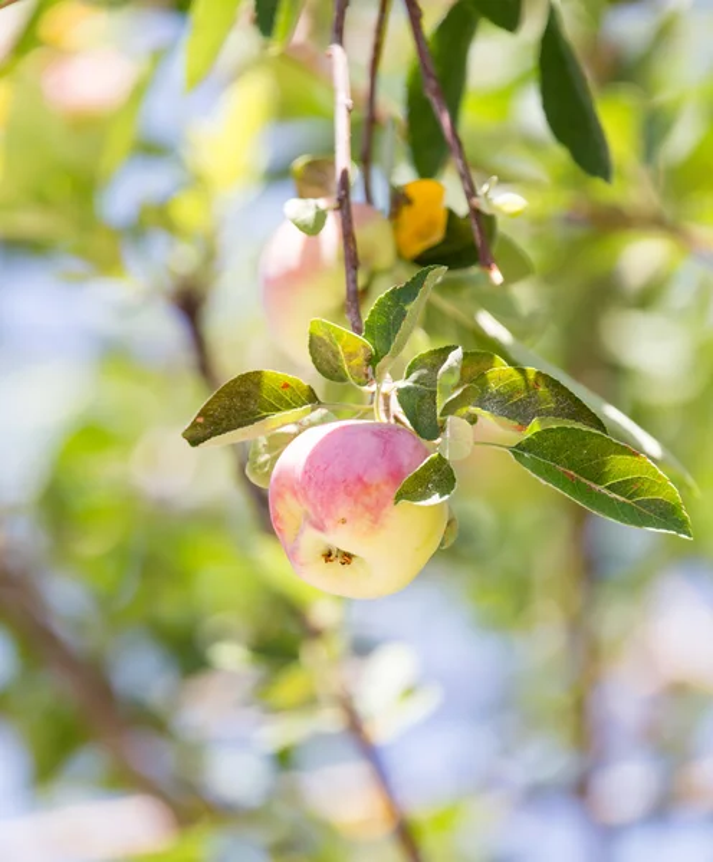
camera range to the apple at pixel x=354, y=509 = 0.695 meters
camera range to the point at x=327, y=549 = 0.722 meters
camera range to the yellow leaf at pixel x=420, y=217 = 0.808 meters
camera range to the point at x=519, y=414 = 0.681 meters
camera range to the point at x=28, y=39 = 1.004 meters
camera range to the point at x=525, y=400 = 0.682 meters
